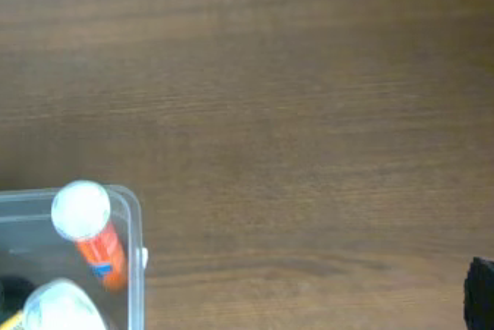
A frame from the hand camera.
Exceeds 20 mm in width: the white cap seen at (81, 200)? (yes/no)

Yes.

